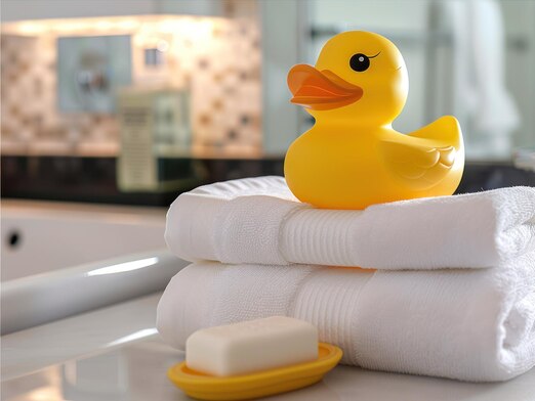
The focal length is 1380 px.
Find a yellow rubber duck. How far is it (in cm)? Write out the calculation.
Location: (365, 131)
Edges: (318, 59), (410, 196)
Apparent span = sqrt((410 - 318)^2 + (196 - 59)^2) = 165 px
Actual span ≈ 11.2 cm
Distance = focal length * actual span / apparent span = 1380 * 11.2 / 165 = 93.7 cm
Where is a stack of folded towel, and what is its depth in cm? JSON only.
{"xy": [397, 287], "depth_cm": 88.4}
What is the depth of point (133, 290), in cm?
128.9
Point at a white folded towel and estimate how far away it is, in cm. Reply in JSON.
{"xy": [391, 313], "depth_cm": 88.1}
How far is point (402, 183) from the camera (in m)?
0.930
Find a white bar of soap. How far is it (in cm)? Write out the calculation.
Location: (252, 346)
Edges: (187, 354), (318, 338)
Apparent span = sqrt((318 - 187)^2 + (354 - 338)^2) = 132 px
Actual span ≈ 8.1 cm
Distance = focal length * actual span / apparent span = 1380 * 8.1 / 132 = 84.7 cm
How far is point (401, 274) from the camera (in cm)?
89.1
